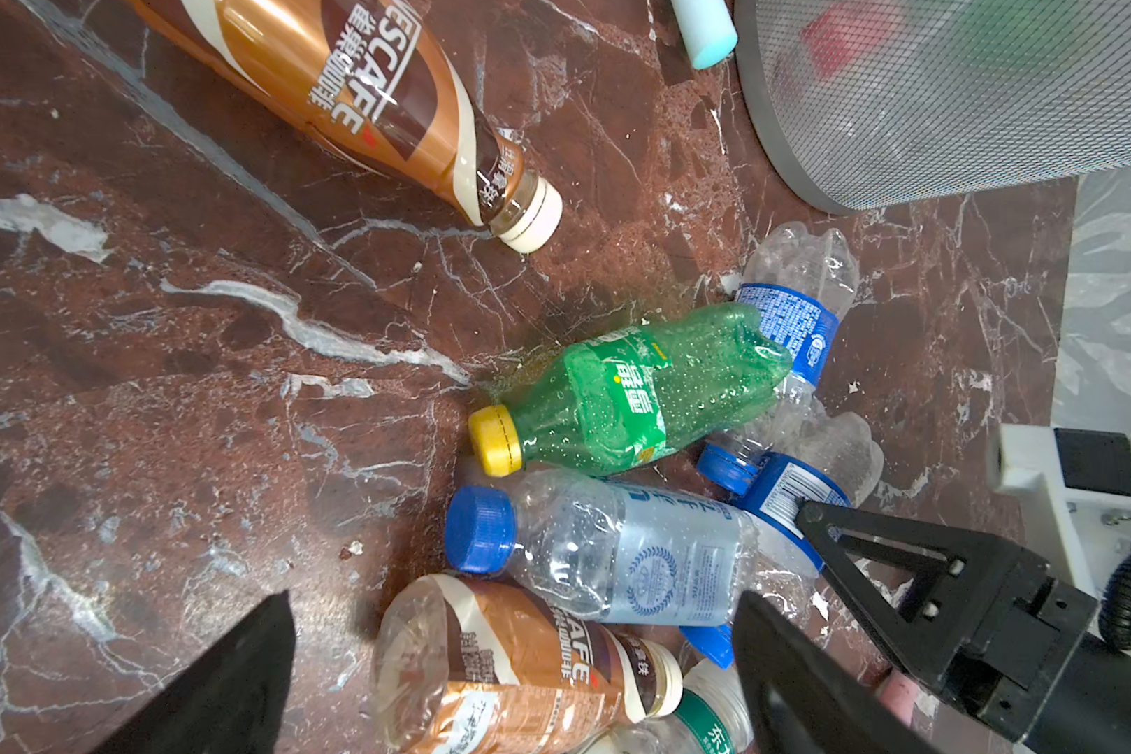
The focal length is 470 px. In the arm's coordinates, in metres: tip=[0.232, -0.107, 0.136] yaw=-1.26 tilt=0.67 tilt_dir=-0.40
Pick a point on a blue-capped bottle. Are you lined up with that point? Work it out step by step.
Blue-capped bottle: pixel (623, 552)
Spot straight below the gripper: (374, 484)
Gap right in the picture: about 0.095 m
Gap up in the picture: about -0.026 m
Picture right, in the arm's axes = (cos(yaw), sin(yaw)) = (cos(-1.26), sin(-1.26)) = (0.306, -0.952)
Picture up, in the arm's axes = (-sin(yaw), cos(yaw)) = (0.952, 0.306)
Move = gap right * picture right + gap up * picture up = 0.095 * (0.306, -0.952) + (-0.026) * (0.952, 0.306) = (0.004, -0.098) m
Target = tip + move = (0.232, -0.107) + (0.004, -0.098) = (0.236, -0.205) m
Length of the move = sqrt(0.004^2 + (-0.098)^2) = 0.098 m
Lined up (within 0.02 m)? 0.098 >= 0.02, so no
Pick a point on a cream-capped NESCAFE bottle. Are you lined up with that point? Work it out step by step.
Cream-capped NESCAFE bottle: pixel (284, 10)
Spot straight below the gripper: (374, 484)
Gap right in the picture: about -0.039 m
Gap up in the picture: about 0.148 m
Picture right, in the arm's axes = (cos(yaw), sin(yaw)) = (cos(-1.26), sin(-1.26)) = (0.306, -0.952)
Picture up, in the arm's axes = (-sin(yaw), cos(yaw)) = (0.952, 0.306)
Move = gap right * picture right + gap up * picture up = -0.039 * (0.306, -0.952) + 0.148 * (0.952, 0.306) = (0.129, 0.082) m
Target = tip + move = (0.232, -0.107) + (0.129, 0.082) = (0.361, -0.025) m
Length of the move = sqrt(0.129^2 + 0.082^2) = 0.153 m
Lined up (within 0.02 m)? 0.153 >= 0.02, so no
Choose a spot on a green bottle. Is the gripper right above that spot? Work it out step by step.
Green bottle: pixel (642, 389)
Spot straight below the gripper: (374, 484)
Gap right in the picture: about 0.104 m
Gap up in the picture: about 0.039 m
Picture right, in the arm's axes = (cos(yaw), sin(yaw)) = (cos(-1.26), sin(-1.26)) = (0.306, -0.952)
Picture up, in the arm's axes = (-sin(yaw), cos(yaw)) = (0.952, 0.306)
Move = gap right * picture right + gap up * picture up = 0.104 * (0.306, -0.952) + 0.039 * (0.952, 0.306) = (0.069, -0.087) m
Target = tip + move = (0.232, -0.107) + (0.069, -0.087) = (0.301, -0.194) m
Length of the move = sqrt(0.069^2 + (-0.087)^2) = 0.111 m
Lined up (within 0.02 m)? 0.111 >= 0.02, so no
